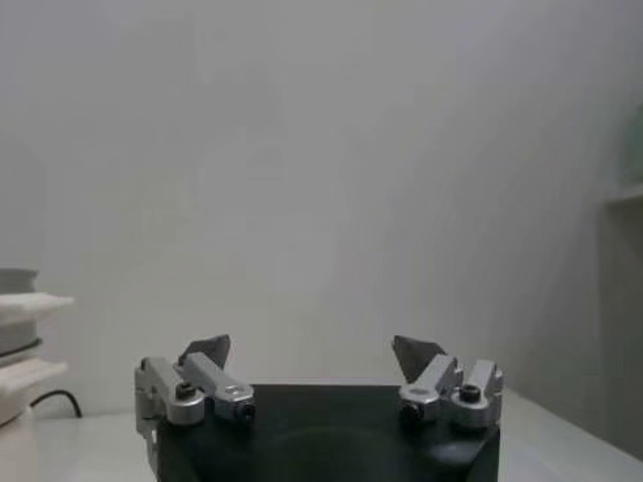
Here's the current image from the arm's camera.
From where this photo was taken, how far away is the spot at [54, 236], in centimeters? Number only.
65.7
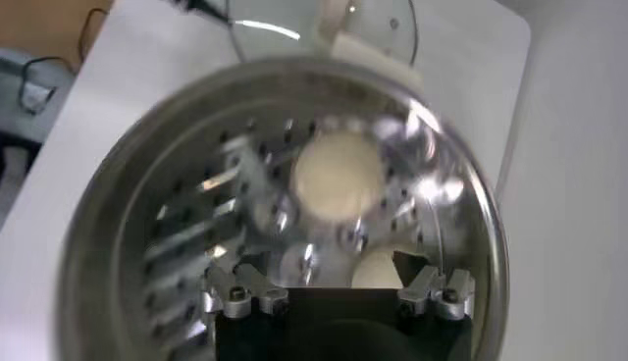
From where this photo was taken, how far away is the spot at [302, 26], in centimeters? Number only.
44.7
